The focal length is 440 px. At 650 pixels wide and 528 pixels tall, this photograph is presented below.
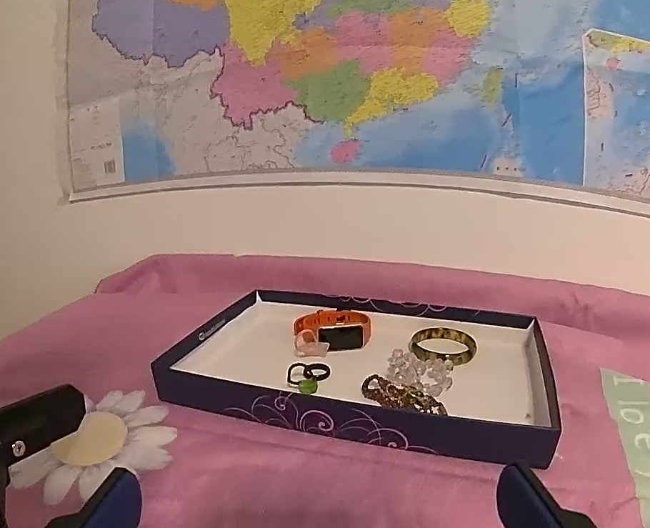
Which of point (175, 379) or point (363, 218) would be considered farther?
point (363, 218)

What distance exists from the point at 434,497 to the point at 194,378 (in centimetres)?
18.7

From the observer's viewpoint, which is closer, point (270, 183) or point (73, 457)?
point (73, 457)

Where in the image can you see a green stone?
(307, 386)

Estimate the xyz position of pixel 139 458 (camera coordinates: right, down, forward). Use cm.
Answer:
(-12.5, 12.5, 25.2)

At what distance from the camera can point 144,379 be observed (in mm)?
353

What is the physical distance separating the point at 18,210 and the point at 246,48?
23.74 inches

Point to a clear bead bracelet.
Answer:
(418, 371)

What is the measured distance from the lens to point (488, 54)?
43.0 cm

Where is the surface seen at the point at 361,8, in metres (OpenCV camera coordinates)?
(0.044, -0.308, 0.460)

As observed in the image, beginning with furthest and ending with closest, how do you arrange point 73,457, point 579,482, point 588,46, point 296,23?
1. point 296,23
2. point 588,46
3. point 73,457
4. point 579,482

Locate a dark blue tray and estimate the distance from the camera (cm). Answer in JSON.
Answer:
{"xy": [543, 384], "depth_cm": 29.7}

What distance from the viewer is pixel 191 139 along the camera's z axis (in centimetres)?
58.2

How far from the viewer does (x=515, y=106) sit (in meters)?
0.44

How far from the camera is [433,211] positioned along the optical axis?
50.0 cm

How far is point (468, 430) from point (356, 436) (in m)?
0.07

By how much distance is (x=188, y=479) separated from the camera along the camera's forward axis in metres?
0.23

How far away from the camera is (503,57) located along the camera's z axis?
426 mm

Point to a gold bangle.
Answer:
(443, 346)

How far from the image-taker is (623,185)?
0.41m

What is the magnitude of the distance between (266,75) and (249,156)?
110 millimetres

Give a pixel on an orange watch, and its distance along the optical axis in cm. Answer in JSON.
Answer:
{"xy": [334, 328], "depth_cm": 39.0}
